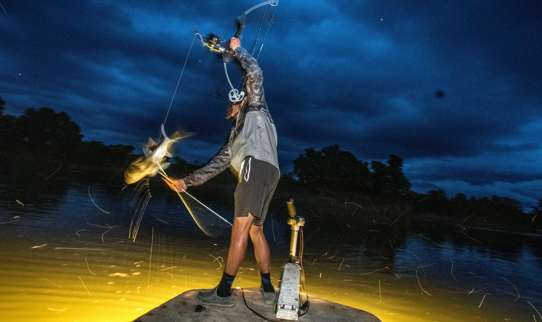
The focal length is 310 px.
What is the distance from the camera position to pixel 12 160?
4707 cm

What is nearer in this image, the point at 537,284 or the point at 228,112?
the point at 228,112

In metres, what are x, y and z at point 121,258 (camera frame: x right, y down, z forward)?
(-2.75, 1.81, 5.59)

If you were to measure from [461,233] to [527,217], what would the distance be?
3403 cm

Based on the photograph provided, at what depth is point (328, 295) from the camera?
5.00 m

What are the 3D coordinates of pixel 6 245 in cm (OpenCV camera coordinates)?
(-467, 150, 536)

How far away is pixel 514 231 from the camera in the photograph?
174 feet

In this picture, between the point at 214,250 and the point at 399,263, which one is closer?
the point at 214,250

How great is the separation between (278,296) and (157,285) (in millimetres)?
2768

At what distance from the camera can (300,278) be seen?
260cm

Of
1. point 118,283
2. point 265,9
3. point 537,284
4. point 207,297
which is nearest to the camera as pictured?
point 207,297

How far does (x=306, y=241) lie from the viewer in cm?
1116

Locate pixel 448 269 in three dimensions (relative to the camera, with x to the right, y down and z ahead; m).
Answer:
(5.26, 3.26, 9.17)

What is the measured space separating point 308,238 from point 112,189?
1664cm

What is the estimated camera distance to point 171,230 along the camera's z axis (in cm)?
929

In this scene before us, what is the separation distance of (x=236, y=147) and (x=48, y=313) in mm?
2673

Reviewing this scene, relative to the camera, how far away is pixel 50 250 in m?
5.46

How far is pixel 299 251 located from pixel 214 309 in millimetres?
5598

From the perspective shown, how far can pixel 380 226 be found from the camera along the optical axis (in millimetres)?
25714

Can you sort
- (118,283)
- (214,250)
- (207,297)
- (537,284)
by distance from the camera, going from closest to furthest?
(207,297), (118,283), (214,250), (537,284)

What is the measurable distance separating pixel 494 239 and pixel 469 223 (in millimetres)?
22588

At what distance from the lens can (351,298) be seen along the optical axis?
16.4ft

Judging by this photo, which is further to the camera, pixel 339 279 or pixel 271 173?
pixel 339 279
